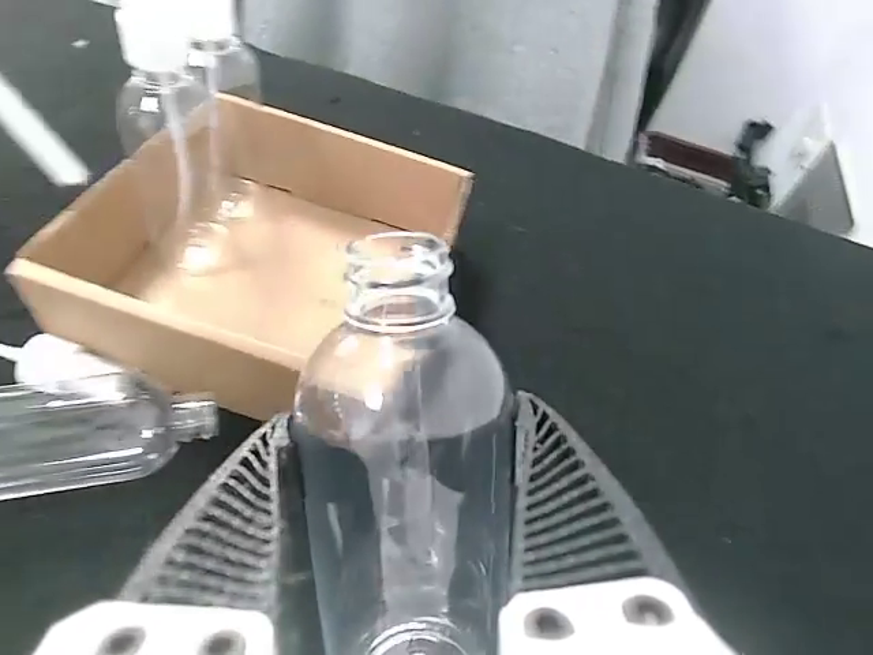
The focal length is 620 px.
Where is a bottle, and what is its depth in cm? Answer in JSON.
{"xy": [101, 429], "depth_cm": 24.9}
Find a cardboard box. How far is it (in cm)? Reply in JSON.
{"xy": [332, 190], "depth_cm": 34.4}
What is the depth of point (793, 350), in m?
0.330
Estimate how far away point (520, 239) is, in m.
0.353
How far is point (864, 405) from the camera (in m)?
0.314
